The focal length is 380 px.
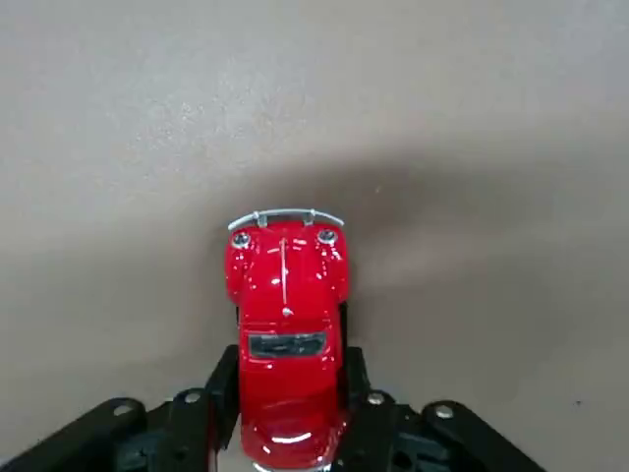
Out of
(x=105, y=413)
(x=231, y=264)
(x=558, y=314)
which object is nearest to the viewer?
(x=105, y=413)

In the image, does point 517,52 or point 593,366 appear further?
point 593,366

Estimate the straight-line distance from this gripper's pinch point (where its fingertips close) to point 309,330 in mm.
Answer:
40

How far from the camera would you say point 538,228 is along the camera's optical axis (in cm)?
15.1

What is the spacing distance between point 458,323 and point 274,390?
84 millimetres

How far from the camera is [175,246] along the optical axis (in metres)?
0.156

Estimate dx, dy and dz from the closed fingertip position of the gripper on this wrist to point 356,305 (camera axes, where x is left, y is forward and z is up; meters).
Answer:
(-0.025, 0.003, 0.024)

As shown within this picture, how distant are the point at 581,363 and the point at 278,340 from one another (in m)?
0.135

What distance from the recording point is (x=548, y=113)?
0.142m

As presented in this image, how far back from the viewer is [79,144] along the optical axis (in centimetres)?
14.8

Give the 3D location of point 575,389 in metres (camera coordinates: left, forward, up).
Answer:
(-0.114, 0.166, -0.065)

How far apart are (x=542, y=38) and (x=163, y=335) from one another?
0.619 ft

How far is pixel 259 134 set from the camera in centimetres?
14.6

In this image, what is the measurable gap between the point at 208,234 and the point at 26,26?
100 mm

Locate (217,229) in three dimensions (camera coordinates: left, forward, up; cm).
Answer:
(4.0, 15.4, 0.5)

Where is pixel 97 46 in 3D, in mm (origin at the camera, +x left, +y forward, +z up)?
(81, 140, 72)

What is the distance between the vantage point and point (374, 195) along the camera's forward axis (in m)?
0.150

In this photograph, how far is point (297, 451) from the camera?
0.407ft

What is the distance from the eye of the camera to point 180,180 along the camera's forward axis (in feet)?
0.492

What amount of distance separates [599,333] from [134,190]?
0.202 metres

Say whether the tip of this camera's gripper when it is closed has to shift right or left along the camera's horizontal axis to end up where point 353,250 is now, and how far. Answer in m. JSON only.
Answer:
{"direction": "right", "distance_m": 0.023}

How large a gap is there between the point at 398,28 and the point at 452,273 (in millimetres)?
96

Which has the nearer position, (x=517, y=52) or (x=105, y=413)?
(x=105, y=413)

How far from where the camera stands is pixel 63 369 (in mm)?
170

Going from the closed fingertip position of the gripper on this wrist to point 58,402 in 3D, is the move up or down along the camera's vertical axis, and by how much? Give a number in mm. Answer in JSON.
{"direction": "down", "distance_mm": 23}

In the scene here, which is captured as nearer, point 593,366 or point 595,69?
point 595,69

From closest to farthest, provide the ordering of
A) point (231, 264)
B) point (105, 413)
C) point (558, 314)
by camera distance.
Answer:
point (105, 413) < point (231, 264) < point (558, 314)
